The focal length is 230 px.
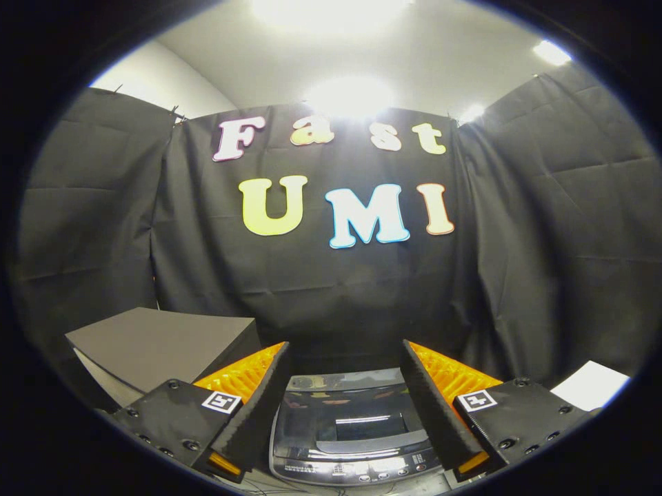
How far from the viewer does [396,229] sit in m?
1.016

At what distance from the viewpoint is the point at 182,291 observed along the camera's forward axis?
88.4 centimetres

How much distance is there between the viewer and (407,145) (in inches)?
43.89

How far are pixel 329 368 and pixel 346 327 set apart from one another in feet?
0.861

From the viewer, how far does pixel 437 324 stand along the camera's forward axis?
3.269ft

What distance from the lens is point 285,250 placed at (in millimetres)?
989

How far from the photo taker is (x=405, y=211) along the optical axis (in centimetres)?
103.7

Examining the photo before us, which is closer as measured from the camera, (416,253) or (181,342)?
(181,342)

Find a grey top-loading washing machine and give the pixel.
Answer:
(354,430)

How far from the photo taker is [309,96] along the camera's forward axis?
2.126 metres

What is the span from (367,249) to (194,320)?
772mm

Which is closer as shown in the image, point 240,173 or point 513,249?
point 513,249

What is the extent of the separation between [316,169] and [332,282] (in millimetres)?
628

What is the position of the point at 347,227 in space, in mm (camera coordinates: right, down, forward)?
(74, -105, 1004)

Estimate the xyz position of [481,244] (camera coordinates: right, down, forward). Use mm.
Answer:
(714, -29, 907)

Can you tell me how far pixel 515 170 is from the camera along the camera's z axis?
763 millimetres

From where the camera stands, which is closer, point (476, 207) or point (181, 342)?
point (181, 342)

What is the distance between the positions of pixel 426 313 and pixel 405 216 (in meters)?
0.557
